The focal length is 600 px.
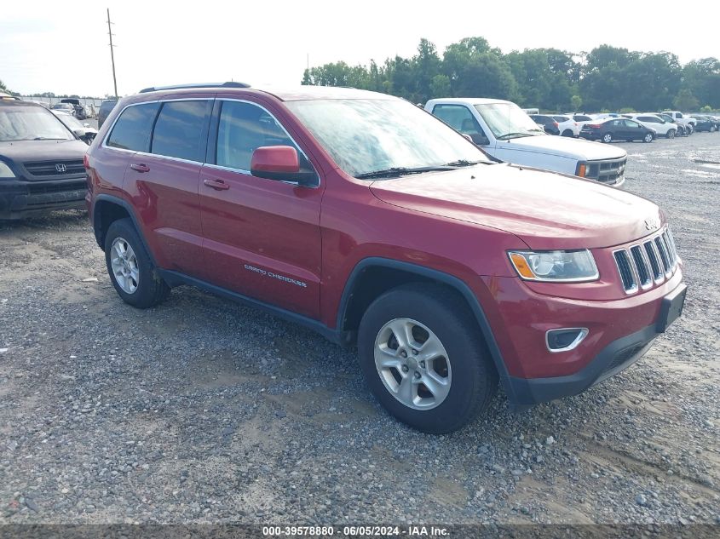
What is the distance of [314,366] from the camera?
4.30 meters

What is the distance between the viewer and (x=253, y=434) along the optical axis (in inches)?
135

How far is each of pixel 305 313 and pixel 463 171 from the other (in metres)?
1.44

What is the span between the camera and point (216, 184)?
4273 mm

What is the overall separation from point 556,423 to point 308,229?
1.88m

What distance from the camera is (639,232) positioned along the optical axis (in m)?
3.22

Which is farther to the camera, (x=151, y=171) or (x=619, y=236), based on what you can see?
(x=151, y=171)

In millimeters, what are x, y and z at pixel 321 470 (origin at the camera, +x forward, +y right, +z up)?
(3098, -199, -1043)

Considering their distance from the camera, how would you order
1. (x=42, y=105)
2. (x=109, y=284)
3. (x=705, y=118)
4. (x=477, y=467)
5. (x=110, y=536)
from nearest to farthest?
(x=110, y=536), (x=477, y=467), (x=109, y=284), (x=42, y=105), (x=705, y=118)

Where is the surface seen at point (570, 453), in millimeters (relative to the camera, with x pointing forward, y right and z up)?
(3236, 1141, -997)

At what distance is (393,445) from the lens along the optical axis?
10.9ft

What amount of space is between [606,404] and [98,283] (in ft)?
16.5

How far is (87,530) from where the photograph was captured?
267cm

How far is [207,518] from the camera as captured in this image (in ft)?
9.02

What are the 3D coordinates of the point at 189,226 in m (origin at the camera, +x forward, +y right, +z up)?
(4.58, -1.31, 0.33)

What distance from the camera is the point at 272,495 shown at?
2.90m

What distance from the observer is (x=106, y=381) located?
13.4 feet

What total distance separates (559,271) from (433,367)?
87 cm

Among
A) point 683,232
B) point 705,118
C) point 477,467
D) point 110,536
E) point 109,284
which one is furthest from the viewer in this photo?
point 705,118

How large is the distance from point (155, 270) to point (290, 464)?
8.79 ft

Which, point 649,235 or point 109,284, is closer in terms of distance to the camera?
point 649,235

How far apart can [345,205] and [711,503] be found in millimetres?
2380

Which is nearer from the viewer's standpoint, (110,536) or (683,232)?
(110,536)
